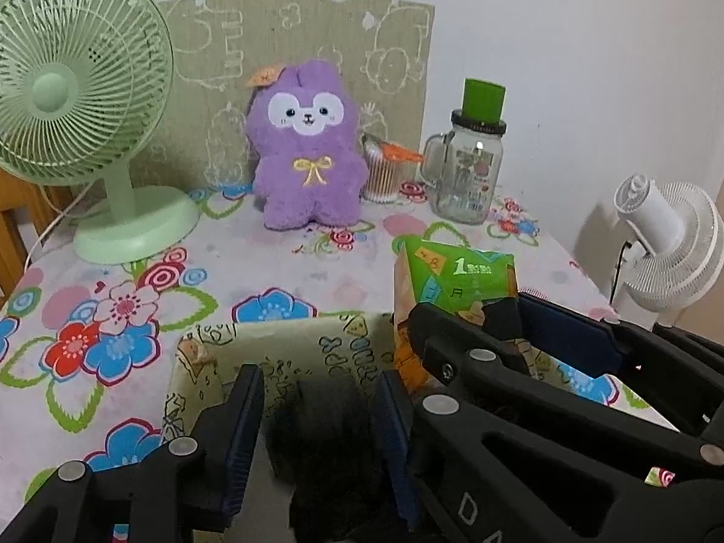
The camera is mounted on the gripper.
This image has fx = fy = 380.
Quick check: the purple plush toy seen at (306,142) wider than 20 centimetres?

No.

Could you estimate how far the purple plush toy seen at (306,142) is from the camera? Use cm.

Approximately 41.1 centimetres.

Which one is more distant from the lens: the floral-clothed table seen at (252,280) or the green desk fan seen at (67,95)?

That's the floral-clothed table.

So how far away from us is the patterned fabric storage box seen at (349,334) in this picture? Use cm.

I'd say 19.3 centimetres.

